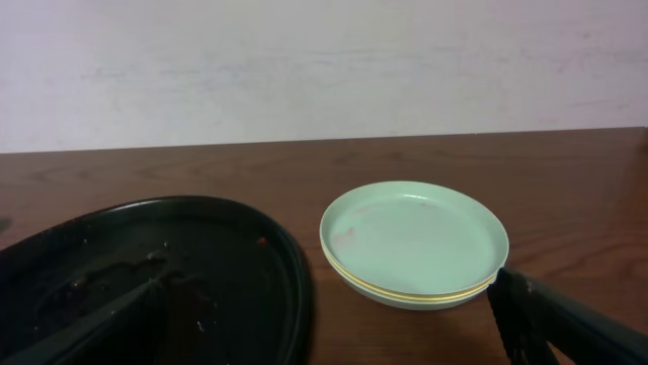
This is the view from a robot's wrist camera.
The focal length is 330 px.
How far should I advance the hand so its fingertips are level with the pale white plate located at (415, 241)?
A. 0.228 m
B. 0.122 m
A
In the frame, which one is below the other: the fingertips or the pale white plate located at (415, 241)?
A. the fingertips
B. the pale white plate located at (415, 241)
A
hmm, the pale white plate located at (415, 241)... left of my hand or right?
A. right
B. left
A
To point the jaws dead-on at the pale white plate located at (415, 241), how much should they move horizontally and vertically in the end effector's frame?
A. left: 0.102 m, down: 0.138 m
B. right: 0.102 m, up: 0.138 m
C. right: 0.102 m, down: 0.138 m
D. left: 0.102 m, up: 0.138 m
C
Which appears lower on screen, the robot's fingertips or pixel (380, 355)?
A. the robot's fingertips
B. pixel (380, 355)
B
